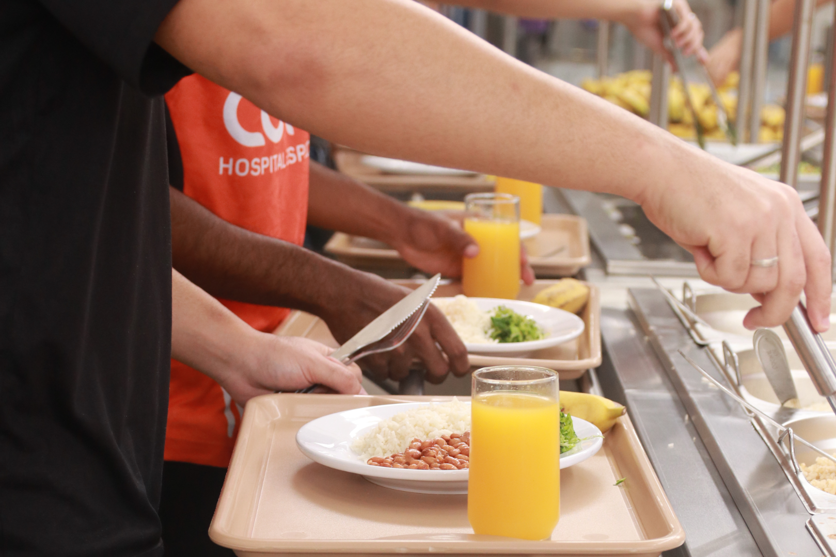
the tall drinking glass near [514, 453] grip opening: 6 cm
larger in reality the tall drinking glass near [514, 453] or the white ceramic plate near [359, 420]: the white ceramic plate
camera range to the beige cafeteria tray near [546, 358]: 134 cm
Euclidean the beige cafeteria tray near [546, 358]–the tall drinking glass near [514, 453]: 42 cm
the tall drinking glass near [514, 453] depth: 93 cm
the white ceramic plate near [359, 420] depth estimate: 111 cm
